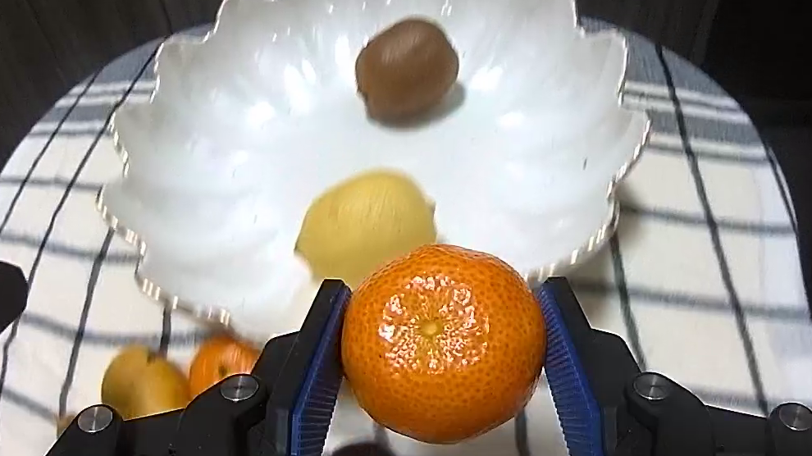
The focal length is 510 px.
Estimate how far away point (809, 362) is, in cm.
19.6
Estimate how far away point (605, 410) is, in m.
0.068
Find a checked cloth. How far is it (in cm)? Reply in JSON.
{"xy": [698, 250], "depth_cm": 24.9}
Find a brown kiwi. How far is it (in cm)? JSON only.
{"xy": [407, 79], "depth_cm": 29.0}
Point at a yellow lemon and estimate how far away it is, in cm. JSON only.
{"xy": [366, 221], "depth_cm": 20.7}
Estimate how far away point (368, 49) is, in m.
0.298
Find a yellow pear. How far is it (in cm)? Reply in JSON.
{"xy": [144, 381], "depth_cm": 17.8}
